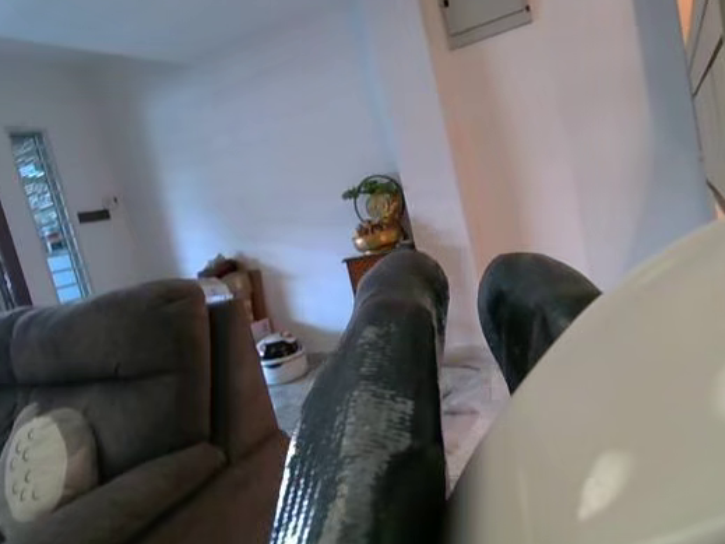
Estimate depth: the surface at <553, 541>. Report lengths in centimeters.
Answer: Approx. 6.7 centimeters.
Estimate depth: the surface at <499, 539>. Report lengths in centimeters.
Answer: Approx. 7.4 centimeters.
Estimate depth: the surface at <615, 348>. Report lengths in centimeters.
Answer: Approx. 7.7 centimeters.
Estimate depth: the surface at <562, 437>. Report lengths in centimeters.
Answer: Approx. 7.5 centimeters.
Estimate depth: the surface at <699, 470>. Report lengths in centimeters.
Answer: Approx. 5.9 centimeters.
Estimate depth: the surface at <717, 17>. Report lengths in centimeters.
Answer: Approx. 93.7 centimeters.
